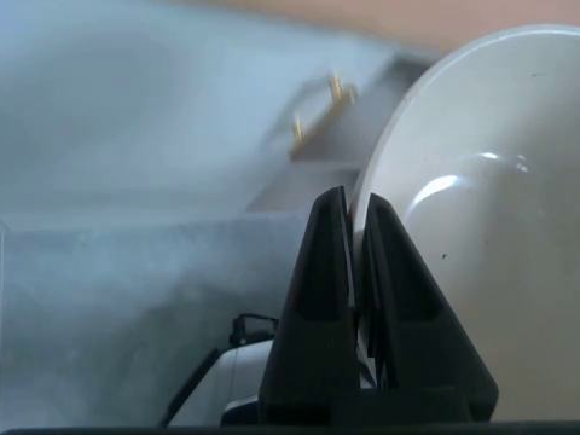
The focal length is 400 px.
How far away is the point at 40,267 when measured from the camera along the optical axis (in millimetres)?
813

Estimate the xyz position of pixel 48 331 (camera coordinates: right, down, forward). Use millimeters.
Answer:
(-468, 223, 797)

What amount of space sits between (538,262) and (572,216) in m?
0.02

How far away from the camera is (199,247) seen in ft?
3.07

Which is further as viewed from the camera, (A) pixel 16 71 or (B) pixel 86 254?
(B) pixel 86 254

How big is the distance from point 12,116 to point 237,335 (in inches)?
20.58

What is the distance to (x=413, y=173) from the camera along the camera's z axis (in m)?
0.14

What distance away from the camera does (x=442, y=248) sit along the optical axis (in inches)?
6.07

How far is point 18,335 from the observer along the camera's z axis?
0.78 meters

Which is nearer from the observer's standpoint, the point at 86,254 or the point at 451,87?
the point at 451,87

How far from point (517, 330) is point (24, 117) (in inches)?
15.05

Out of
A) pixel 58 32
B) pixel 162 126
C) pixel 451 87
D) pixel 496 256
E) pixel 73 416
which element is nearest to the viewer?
pixel 451 87

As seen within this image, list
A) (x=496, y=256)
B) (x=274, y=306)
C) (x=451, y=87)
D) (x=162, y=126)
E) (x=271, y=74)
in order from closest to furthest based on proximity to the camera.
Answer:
(x=451, y=87), (x=496, y=256), (x=271, y=74), (x=162, y=126), (x=274, y=306)

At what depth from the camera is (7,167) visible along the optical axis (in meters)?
0.45

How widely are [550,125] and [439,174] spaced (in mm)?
45

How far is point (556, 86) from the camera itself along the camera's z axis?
12.7 centimetres

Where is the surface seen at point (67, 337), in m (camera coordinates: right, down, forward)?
(-0.439, 0.238, 0.805)

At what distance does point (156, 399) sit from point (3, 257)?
0.41 meters

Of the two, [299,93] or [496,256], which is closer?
[496,256]

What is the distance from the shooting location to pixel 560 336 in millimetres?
143

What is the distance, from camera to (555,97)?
0.13 m

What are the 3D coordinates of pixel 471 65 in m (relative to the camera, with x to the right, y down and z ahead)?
(0.056, -0.047, 0.115)

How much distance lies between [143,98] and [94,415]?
72.2 cm
